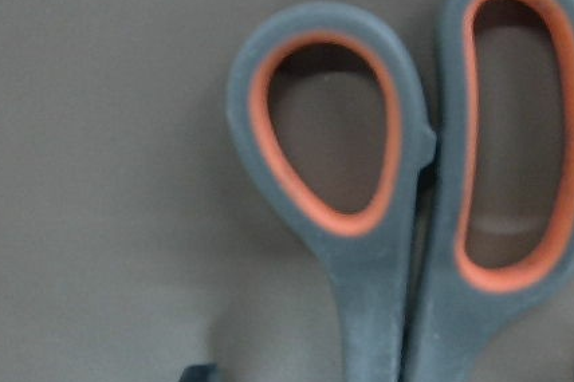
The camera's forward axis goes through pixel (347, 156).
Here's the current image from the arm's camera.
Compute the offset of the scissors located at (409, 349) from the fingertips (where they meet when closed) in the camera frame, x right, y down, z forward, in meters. (0.002, -0.014, -0.018)
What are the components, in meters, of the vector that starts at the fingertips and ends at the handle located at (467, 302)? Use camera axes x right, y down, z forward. (0.015, -0.025, -0.020)
